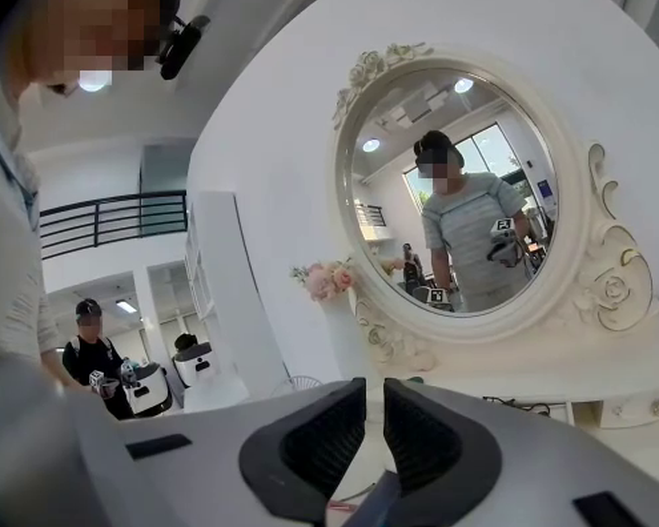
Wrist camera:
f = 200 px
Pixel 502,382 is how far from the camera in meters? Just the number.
0.224
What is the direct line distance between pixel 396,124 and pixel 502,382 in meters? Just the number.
0.602
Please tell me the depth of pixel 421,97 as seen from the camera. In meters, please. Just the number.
0.367
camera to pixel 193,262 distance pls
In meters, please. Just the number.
1.385
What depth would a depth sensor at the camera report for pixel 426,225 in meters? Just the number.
0.417
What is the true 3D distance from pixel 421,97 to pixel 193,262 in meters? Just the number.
1.607
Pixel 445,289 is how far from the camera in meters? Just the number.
0.392
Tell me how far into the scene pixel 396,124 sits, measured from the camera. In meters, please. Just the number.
0.429
